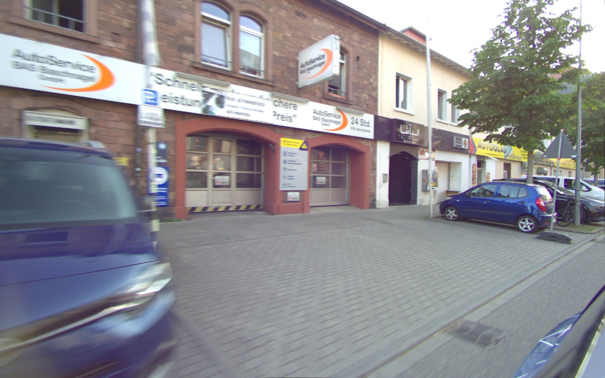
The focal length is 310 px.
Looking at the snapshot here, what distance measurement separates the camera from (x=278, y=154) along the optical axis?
10722mm

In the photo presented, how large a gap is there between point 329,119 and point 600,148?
19.6m

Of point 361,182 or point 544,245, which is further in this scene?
point 361,182

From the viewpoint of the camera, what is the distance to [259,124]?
10.2 m

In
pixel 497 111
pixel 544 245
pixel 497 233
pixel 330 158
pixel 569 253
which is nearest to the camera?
pixel 569 253

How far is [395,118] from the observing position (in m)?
14.2

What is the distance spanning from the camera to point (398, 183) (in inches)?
663

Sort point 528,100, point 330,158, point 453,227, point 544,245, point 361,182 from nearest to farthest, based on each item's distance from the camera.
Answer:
point 544,245 < point 453,227 < point 528,100 < point 361,182 < point 330,158

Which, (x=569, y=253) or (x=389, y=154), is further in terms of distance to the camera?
(x=389, y=154)

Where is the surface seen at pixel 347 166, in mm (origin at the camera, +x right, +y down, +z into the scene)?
(2258, -857, 14504)

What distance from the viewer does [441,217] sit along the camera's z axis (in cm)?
1155

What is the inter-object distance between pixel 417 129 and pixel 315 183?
593 centimetres

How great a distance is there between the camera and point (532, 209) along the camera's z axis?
9.66m

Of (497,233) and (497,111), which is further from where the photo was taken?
(497,111)

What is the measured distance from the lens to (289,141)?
10.9m

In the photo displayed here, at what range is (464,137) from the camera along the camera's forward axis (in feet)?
59.5

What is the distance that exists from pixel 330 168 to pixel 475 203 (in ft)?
22.9

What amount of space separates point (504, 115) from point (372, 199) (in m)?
5.73

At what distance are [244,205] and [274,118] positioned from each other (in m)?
3.14

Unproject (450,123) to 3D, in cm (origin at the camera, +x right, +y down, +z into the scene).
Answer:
(860, -340, 1765)

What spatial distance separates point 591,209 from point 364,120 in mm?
9219

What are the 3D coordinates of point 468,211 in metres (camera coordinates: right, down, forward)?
(6.06, 0.90, 11.18)

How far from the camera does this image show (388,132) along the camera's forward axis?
1401cm
